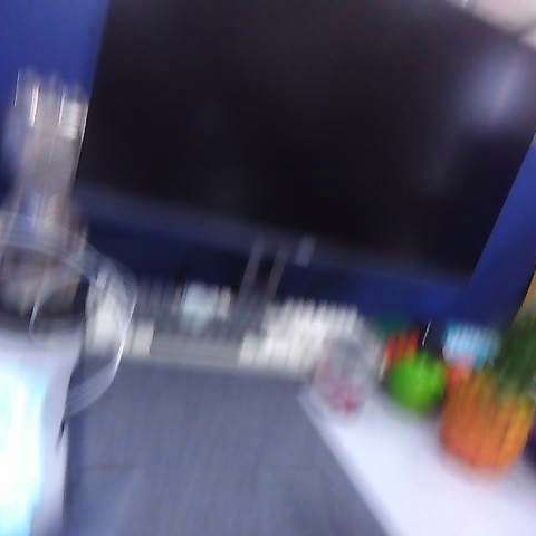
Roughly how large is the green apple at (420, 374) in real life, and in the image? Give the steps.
Physical size ≈ 8.4 cm
Endpoints: (404, 407), (430, 355)
Apparent size = sqrt((430 - 404)^2 + (407 - 355)^2) = 58 px
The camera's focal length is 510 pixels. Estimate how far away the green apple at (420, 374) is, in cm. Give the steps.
Distance from the camera = focal length * physical size / apparent size = 510 * 8.4 / 58 = 73.9 cm
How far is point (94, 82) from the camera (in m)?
0.539
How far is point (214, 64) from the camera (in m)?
0.567
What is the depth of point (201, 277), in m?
0.813
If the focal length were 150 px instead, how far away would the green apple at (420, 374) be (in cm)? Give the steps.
Distance from the camera = focal length * physical size / apparent size = 150 * 8.4 / 58 = 21.7 cm
